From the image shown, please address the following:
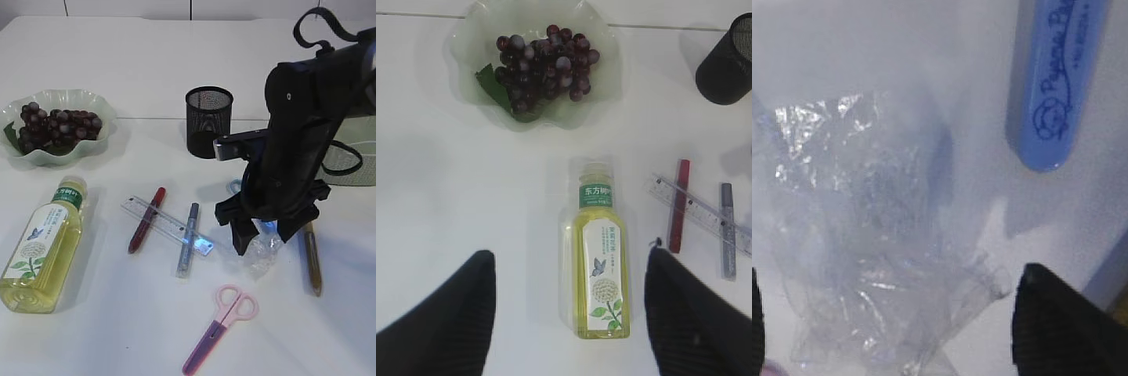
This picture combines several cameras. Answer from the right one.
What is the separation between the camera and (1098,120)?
14.5cm

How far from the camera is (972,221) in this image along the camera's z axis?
15.3 cm

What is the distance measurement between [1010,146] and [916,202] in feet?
0.107

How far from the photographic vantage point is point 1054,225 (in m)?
0.154

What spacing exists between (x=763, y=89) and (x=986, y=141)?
0.219 ft

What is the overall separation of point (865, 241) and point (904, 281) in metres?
0.018

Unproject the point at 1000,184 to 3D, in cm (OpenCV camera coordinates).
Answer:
(1.8, -0.1, 15.0)

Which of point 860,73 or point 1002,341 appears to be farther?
point 1002,341

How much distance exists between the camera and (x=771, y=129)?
0.142 meters

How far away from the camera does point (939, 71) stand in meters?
0.139

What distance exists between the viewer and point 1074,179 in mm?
150

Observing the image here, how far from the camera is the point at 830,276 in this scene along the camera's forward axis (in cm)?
15.7

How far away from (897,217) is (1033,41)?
2.51 inches

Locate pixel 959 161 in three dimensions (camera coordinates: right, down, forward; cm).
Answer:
(0.6, -0.8, 14.7)

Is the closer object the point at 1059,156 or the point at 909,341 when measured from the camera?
the point at 1059,156

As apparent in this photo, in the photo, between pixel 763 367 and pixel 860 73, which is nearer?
pixel 860 73

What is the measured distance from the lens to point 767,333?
163mm

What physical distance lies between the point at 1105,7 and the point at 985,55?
0.032 m

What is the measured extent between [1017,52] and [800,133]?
0.066 meters

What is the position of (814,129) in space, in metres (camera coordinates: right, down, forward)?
(-0.037, -0.017, 0.143)

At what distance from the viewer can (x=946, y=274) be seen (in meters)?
0.158
